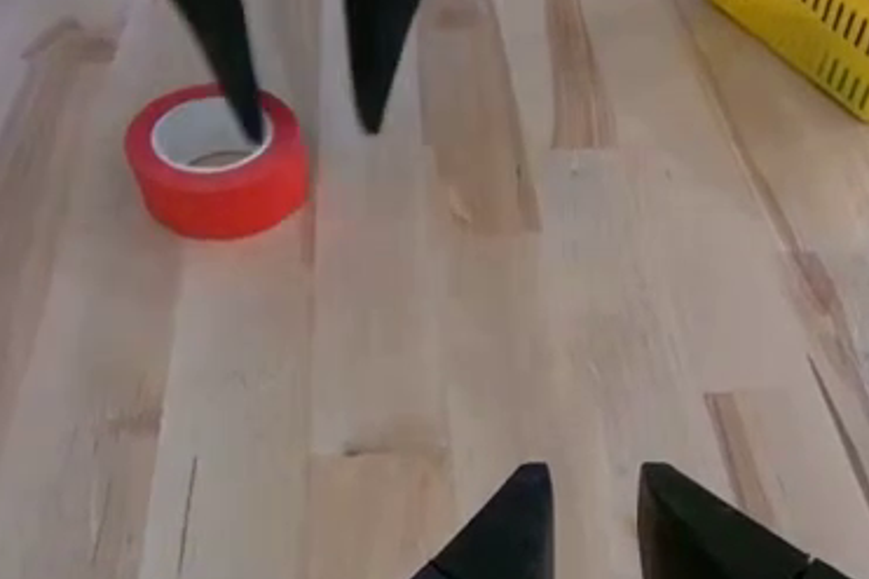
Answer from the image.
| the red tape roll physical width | 0.059 m. |
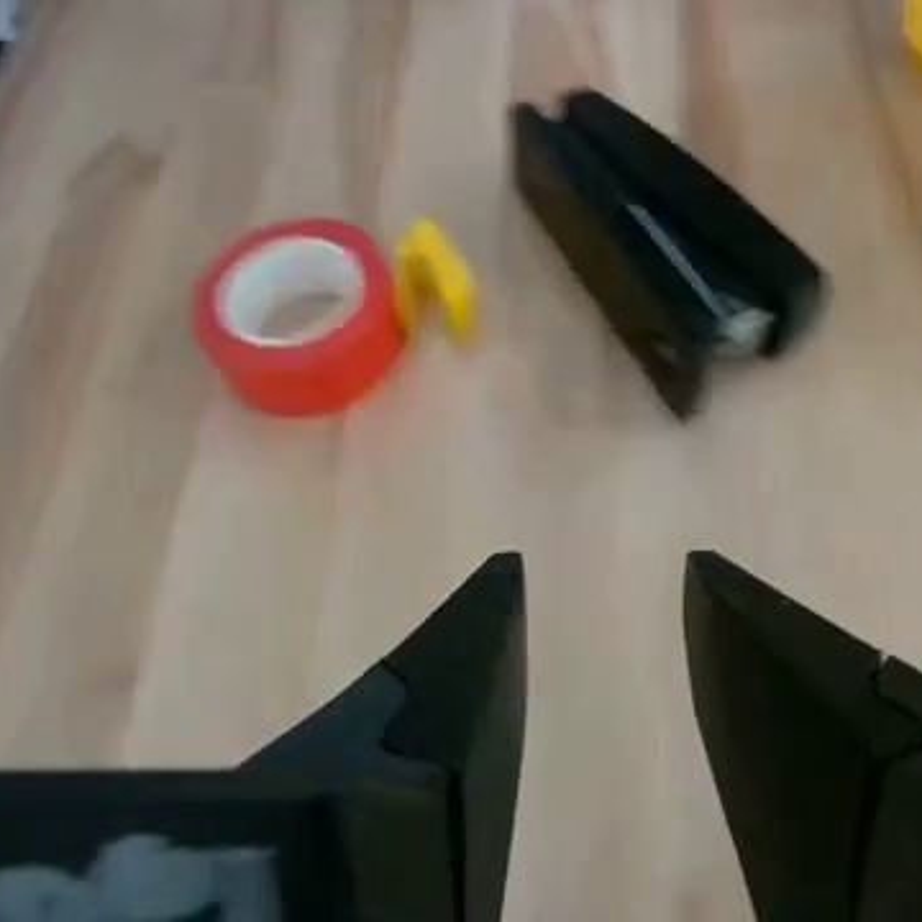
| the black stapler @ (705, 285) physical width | 0.051 m. |
